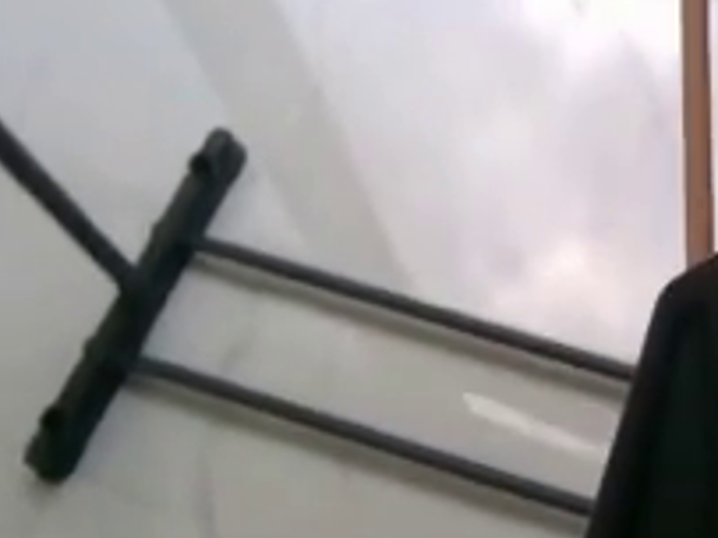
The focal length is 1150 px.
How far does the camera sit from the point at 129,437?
1.25m

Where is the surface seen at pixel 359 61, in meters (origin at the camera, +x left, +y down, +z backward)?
(-0.006, -0.240, -1.386)

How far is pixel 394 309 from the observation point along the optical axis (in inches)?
48.32

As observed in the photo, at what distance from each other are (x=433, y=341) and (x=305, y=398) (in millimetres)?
141

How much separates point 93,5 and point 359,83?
35.7 cm

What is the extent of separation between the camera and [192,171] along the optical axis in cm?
132.2

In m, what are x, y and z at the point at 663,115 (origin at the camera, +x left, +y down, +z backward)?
(-0.337, -0.174, -1.251)

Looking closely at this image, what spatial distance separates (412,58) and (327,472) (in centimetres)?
49.6

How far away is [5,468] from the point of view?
4.162 ft

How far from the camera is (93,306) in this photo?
4.357 feet

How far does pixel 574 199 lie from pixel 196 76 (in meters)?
0.48

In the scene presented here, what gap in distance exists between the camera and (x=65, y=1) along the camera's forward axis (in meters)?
1.53

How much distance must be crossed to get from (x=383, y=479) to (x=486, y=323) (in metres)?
0.19

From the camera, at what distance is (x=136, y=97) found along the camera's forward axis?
4.718 feet

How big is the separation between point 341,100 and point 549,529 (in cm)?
55.8

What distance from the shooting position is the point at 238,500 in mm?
1191

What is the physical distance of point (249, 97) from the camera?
1.40 m

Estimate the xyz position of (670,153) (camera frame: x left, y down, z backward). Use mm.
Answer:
(-339, -128, -1230)
